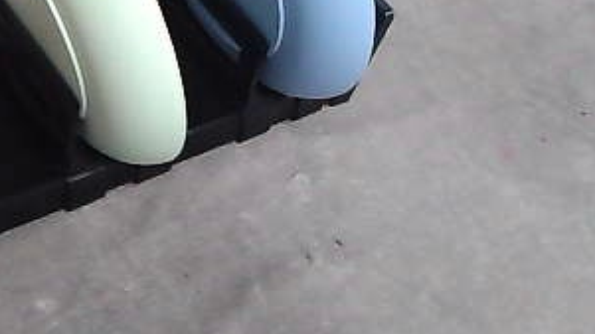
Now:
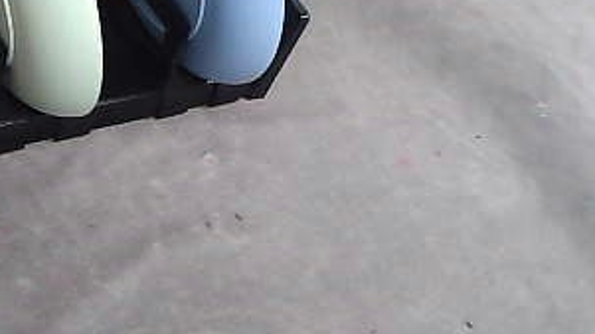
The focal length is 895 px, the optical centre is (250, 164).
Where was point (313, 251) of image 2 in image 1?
[424, 272]
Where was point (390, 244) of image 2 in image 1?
[505, 251]
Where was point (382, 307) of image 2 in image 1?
[506, 326]
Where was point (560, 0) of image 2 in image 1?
out of view
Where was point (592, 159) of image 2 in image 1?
out of view
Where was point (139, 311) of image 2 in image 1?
out of view
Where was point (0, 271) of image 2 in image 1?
out of view
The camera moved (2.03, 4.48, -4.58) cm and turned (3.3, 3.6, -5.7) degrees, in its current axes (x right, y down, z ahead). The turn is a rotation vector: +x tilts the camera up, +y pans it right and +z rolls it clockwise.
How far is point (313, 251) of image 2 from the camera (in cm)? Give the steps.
Same point in image 1: (424, 272)
Lens distortion: small
Corrected for the turn = (424, 272) rotated by (-3.3, -3.6, 5.7) degrees = (354, 337)
Disparity in y = 337 - 251 = 86 px
Pixels from centre = 337 - 164 = 173 px
Depth = (focal length * move down - pixels from centre * move ahead) / disparity = (895 * 4.48 - 173 * (-4.58)) / 86 = (4009.6 - (-792.34)) / 86 = 4801.94 / 86 = 55.8 cm
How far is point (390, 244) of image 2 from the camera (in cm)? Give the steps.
Same point in image 1: (505, 251)
Lens distortion: small
Corrected for the turn = (505, 251) rotated by (-3.3, -3.6, 5.7) degrees = (435, 324)
Disparity in y = 324 - 244 = 80 px
Pixels from centre = 324 - 164 = 160 px
Depth = (focal length * move down - pixels from centre * move ahead) / disparity = (895 * 4.48 - 160 * (-4.58)) / 80 = (4009.6 - (-732.8)) / 80 = 4742.4 / 80 = 59.3 cm
